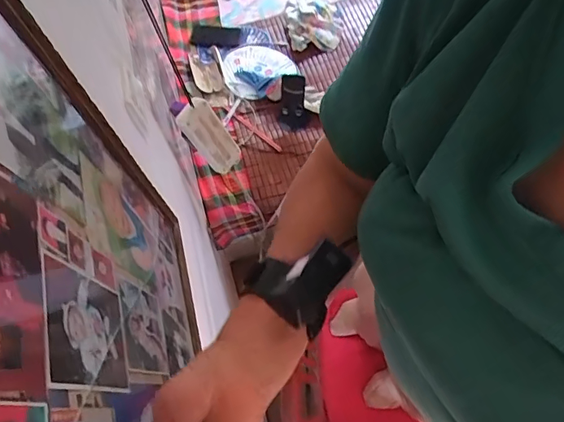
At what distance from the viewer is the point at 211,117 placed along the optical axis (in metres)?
0.96

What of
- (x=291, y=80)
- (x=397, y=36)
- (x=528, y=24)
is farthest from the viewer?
(x=291, y=80)

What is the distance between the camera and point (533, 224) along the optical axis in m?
0.20

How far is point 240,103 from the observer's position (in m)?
1.29

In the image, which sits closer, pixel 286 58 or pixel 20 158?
pixel 20 158

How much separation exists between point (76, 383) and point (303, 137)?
102.8 cm

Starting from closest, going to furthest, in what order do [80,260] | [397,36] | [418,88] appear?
[418,88] < [397,36] < [80,260]

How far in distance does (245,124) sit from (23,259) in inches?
41.30

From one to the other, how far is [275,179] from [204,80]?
36.3 centimetres

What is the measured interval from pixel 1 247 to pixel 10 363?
6.2 centimetres

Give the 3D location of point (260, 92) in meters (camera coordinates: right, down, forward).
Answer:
(-0.060, -0.338, 1.298)

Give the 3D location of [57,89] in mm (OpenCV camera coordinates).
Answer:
(-196, -106, 397)

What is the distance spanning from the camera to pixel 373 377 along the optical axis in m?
1.17

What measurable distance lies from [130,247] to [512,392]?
0.38 metres

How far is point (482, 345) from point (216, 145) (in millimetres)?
835

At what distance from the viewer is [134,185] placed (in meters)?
0.56

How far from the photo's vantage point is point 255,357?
350 mm

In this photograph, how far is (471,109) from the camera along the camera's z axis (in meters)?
0.22

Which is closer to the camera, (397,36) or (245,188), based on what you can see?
(397,36)

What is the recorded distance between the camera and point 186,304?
0.65m

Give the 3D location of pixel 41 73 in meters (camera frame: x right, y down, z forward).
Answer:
(-0.199, -0.114, 0.377)

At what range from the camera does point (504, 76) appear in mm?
210

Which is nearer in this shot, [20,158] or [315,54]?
[20,158]
